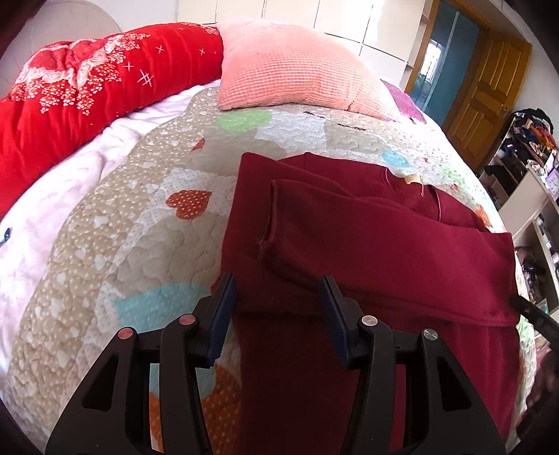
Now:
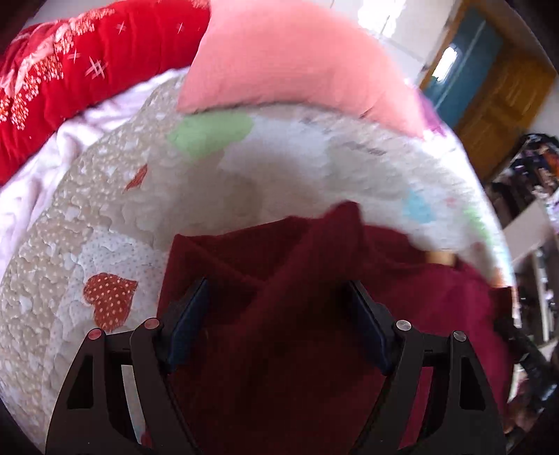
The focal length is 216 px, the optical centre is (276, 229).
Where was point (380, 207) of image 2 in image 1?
[365, 157]
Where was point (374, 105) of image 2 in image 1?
[355, 100]
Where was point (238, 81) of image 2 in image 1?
[259, 88]
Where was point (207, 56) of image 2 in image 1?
[234, 71]
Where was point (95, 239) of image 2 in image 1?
[174, 174]
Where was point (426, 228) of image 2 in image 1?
[403, 169]
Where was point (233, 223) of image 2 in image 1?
hidden
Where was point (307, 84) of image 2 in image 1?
[305, 88]
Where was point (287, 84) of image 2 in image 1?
[291, 88]
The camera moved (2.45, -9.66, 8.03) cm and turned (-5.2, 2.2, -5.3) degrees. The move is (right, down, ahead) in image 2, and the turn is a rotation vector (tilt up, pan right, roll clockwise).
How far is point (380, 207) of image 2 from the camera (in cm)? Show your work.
Match in image 1: (365, 157)
Lens distortion: too large to triangulate
Depth by eye ≈ 19.8 cm
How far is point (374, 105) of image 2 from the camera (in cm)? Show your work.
Match in image 1: (355, 100)
Lens distortion: too large to triangulate
Depth by eye ≈ 26.3 cm
